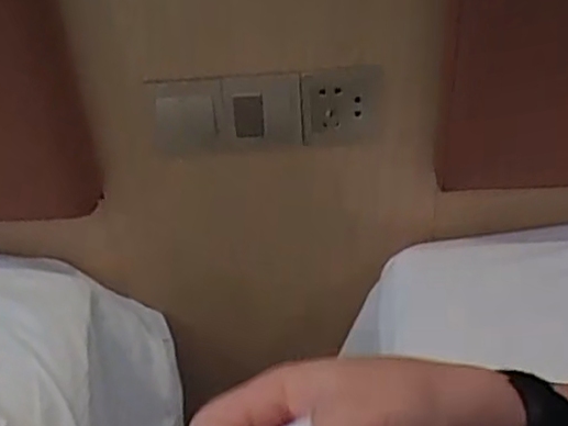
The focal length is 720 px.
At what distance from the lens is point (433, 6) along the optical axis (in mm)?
611

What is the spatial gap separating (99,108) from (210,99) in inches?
5.29

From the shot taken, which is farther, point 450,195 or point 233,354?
point 233,354

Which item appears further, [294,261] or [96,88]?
[294,261]

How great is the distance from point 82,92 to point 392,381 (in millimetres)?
619

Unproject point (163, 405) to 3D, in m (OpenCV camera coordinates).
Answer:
(-0.156, 0.250, 0.933)

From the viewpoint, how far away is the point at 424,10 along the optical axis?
0.619 metres

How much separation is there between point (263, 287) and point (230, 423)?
67.4 centimetres

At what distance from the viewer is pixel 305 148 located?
2.776 feet

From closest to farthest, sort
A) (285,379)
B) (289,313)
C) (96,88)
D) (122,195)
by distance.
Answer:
(285,379), (96,88), (122,195), (289,313)

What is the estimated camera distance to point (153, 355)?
95.4 centimetres

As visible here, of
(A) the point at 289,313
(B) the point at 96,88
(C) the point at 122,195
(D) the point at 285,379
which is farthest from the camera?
(A) the point at 289,313

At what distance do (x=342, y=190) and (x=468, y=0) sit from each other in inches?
12.92

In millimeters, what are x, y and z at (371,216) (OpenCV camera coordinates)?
(109, 5, 899)

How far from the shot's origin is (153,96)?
0.798 meters

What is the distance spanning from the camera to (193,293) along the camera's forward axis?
979mm

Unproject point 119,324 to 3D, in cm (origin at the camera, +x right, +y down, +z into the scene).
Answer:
(-21.2, 14.3, 92.3)

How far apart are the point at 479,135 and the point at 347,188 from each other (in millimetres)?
169

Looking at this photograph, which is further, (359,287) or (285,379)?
(359,287)

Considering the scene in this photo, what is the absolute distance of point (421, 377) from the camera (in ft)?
1.063

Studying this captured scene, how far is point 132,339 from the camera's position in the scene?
3.059 feet

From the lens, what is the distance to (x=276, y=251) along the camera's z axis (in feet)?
3.108

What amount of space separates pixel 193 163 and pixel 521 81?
0.379m
